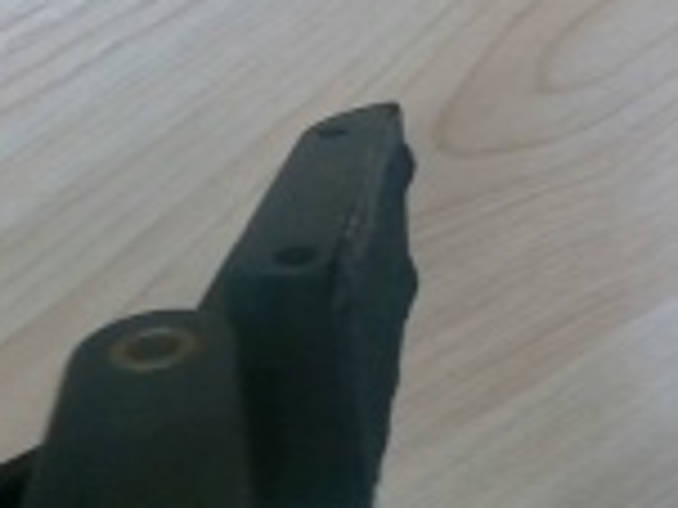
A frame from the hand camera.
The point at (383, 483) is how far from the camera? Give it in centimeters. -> ~18.9 cm
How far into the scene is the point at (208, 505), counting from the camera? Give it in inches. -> ~2.5 in
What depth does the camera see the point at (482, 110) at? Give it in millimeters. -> ~180 mm
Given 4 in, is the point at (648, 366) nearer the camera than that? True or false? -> False
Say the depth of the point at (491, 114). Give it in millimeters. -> ~180 mm
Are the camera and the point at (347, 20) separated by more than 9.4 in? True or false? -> False
